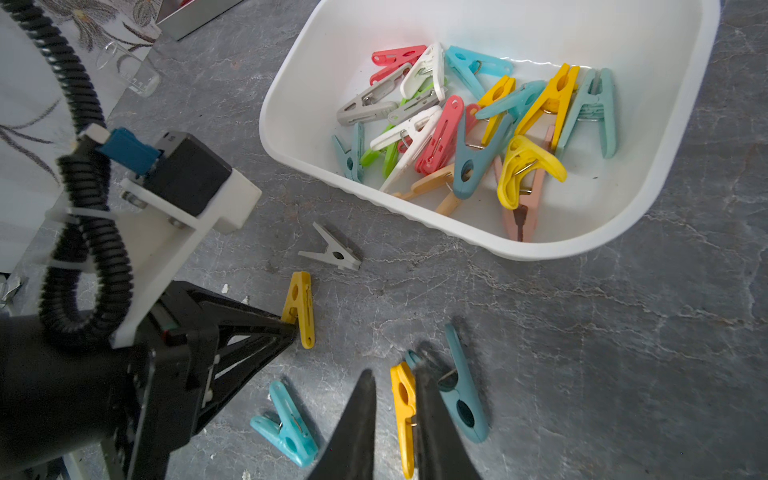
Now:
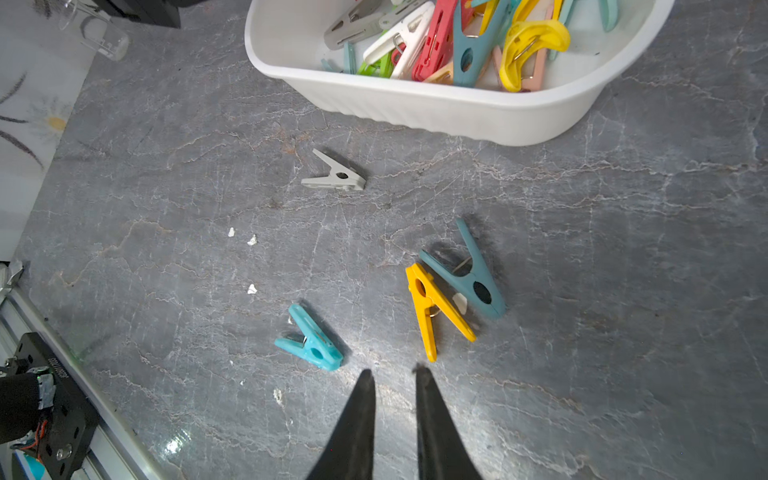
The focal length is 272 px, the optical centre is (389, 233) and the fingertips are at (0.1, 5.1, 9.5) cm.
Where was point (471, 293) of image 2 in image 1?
[453, 410]
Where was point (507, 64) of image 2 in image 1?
[505, 181]
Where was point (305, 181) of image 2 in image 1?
[302, 254]
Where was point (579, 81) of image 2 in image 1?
[574, 240]
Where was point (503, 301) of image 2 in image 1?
[486, 425]
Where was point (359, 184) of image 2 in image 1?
[353, 266]
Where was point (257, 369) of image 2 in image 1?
[230, 444]
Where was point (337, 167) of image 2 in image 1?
[334, 245]
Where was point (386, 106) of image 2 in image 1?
[387, 206]
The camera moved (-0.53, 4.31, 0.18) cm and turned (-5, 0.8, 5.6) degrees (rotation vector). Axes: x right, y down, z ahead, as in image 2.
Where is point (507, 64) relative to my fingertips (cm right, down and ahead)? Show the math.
Match in image 1: (505, 181)
Lens distortion: small, but non-square pixels can throw off triangulation
Depth ~ 15.8 cm
Right of the camera ~ 6.9 cm
Down from the camera ~ -9.1 cm
Offset = (right, down, depth) - fingertips = (6.9, -9.1, 15.8) - (0.1, 5.1, 9.5) = (6.8, -14.2, 6.3) cm
Would closing now pinch that exact spot? no
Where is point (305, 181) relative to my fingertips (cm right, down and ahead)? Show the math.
Match in image 1: (302, 254)
Lens distortion: small, but non-square pixels can throw off triangulation
Depth ~ 22.3 cm
Right of the camera ~ -6.9 cm
Down from the camera ~ -3.9 cm
Offset = (right, down, depth) - fingertips = (-6.9, -3.9, 22.3) - (0.1, 5.1, 9.5) = (-7.0, -9.0, 12.8) cm
Would closing now pinch that exact spot? no
